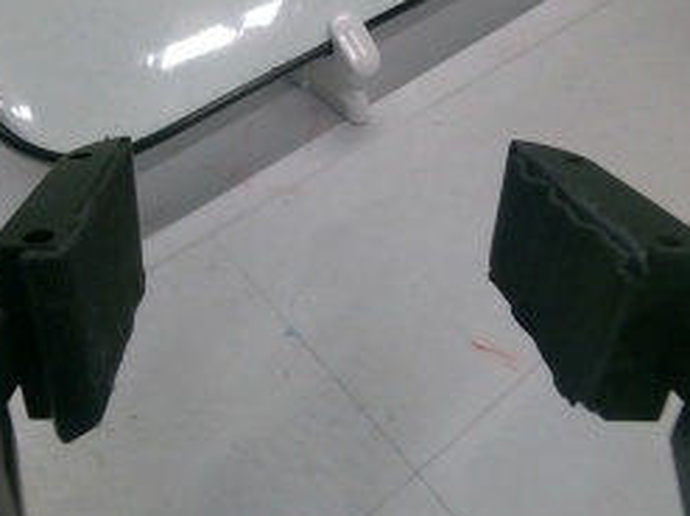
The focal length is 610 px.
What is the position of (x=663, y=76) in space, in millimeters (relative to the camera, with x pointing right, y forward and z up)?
(125, 251, 72)

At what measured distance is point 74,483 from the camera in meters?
0.140

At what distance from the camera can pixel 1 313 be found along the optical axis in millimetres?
74

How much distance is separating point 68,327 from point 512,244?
0.073m

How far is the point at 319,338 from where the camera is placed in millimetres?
170

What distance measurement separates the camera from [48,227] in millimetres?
76

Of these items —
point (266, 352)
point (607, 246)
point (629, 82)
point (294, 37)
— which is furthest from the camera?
point (629, 82)

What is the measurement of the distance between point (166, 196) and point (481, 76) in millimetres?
132

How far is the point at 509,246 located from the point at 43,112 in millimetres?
124

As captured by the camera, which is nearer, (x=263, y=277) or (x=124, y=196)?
(x=124, y=196)

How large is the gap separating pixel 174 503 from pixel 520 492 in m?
0.083

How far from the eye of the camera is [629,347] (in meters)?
0.085

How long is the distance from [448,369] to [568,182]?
85 millimetres

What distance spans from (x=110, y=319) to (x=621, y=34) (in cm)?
25.6

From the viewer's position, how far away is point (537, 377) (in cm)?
17.1

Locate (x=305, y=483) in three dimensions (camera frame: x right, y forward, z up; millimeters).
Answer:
(-10, 147, -54)

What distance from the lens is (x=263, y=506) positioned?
0.143 meters

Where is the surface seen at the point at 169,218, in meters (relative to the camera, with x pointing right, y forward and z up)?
(-0.056, 0.188, 0.012)

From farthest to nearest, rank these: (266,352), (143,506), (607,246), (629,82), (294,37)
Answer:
(629,82) → (294,37) → (266,352) → (143,506) → (607,246)

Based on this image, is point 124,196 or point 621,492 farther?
point 621,492

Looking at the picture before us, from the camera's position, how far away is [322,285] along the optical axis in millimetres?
180

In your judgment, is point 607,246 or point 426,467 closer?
point 607,246

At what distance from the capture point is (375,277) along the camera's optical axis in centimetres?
18.4
